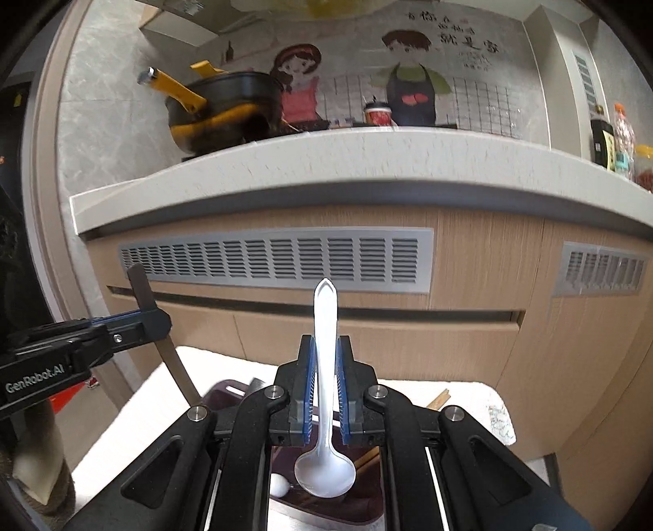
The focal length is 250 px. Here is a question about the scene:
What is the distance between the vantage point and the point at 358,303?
316 millimetres

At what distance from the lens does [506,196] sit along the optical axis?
21.9 centimetres

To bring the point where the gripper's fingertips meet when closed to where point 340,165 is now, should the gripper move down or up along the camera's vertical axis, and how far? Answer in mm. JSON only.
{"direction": "up", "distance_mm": 148}

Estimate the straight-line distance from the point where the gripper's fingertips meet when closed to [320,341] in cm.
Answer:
1.1

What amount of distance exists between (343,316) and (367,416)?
272 millimetres

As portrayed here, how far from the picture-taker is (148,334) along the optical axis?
0.388 feet

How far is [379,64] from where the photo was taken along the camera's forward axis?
0.59m

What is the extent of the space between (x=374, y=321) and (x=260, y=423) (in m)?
0.28

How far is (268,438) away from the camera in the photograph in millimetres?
62

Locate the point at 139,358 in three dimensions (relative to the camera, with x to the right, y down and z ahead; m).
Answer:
(-0.553, 0.242, 0.573)

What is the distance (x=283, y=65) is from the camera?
64.9cm

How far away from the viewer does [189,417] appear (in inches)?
2.39

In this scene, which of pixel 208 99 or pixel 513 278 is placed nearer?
pixel 513 278

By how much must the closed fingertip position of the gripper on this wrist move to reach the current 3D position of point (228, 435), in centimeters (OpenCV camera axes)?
(-3.1, 1.3, -6.6)

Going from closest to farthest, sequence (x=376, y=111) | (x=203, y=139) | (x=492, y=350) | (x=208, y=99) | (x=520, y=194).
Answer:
(x=520, y=194)
(x=492, y=350)
(x=208, y=99)
(x=203, y=139)
(x=376, y=111)

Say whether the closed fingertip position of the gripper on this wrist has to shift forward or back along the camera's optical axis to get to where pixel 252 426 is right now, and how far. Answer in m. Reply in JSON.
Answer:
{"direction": "back", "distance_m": 0.068}

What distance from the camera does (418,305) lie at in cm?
29.8

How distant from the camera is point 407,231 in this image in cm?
26.7

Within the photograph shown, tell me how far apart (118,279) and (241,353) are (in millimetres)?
362

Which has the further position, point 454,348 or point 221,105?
point 221,105

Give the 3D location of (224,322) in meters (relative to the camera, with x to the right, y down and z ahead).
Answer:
(-0.169, 0.075, 0.395)

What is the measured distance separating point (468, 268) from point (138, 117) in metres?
0.97

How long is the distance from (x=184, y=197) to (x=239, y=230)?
9.2 cm

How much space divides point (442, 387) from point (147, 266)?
550 millimetres

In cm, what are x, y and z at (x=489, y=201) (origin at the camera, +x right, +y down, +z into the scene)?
(18.3, -8.5, 22.8)

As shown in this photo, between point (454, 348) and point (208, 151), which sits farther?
point (208, 151)

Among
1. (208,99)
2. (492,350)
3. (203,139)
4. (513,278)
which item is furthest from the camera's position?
(203,139)
